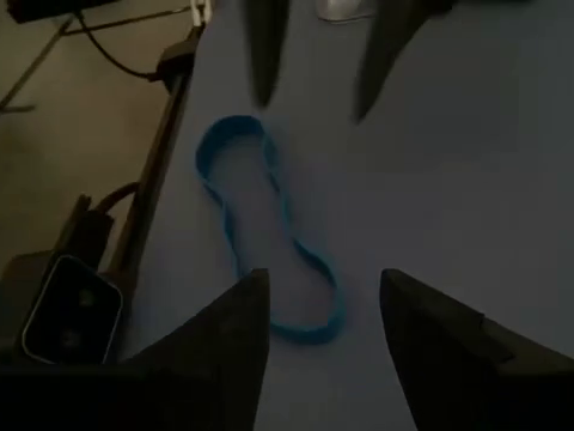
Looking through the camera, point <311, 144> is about 24 centimetres away.
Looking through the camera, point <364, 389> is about 15 centimetres away.
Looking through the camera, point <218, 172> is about 24 centimetres away.
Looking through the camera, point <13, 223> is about 158 centimetres away.
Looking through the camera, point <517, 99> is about 23 centimetres away.
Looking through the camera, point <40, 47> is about 274 centimetres away.
